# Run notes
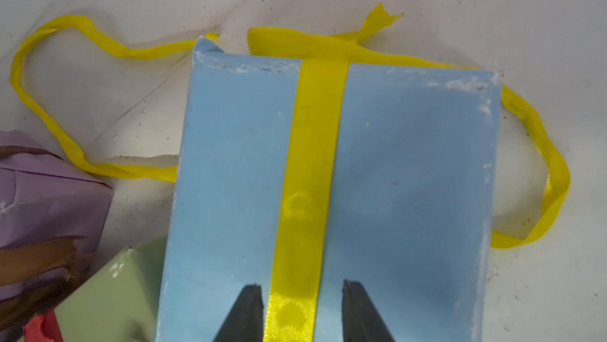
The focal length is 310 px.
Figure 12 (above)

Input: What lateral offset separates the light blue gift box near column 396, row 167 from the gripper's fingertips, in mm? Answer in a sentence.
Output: The sideways correction needed to align the end effector with the light blue gift box near column 396, row 167 is 35mm to the right.
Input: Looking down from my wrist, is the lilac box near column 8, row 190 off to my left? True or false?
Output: true
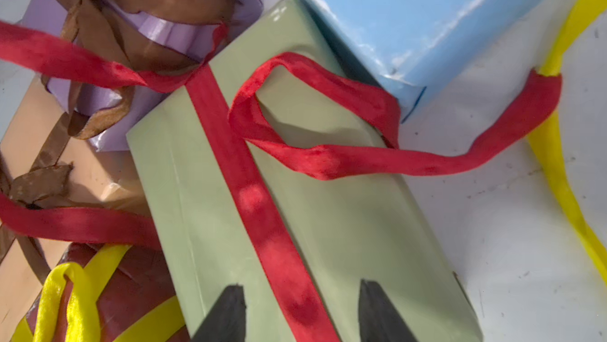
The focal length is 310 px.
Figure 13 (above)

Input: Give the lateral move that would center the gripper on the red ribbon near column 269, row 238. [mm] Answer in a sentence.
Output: The lateral move that lines the hand up with the red ribbon near column 269, row 238 is 15mm to the left.
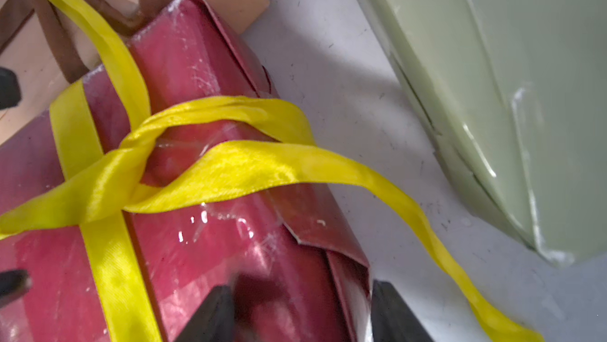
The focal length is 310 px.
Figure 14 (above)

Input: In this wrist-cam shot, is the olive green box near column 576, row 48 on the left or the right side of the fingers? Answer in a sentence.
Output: The olive green box near column 576, row 48 is positioned to the gripper's right.
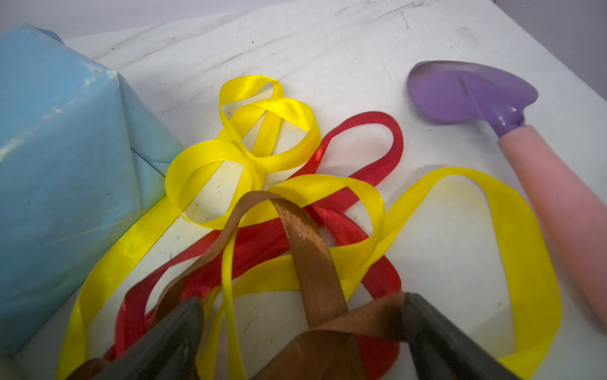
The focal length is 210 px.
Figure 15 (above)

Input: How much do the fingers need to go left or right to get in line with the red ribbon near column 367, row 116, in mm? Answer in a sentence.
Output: The arm's lateral step to align the jaws with the red ribbon near column 367, row 116 is 48mm to the right.
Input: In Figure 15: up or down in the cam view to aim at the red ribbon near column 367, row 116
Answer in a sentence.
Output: To point straight at the red ribbon near column 367, row 116, the robot's hand shifts in its camera picture up.
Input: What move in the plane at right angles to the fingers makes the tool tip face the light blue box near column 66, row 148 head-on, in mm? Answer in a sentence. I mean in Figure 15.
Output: Depth aside, aligning with the light blue box near column 66, row 148 needs a move of 112mm to the left and 57mm up.
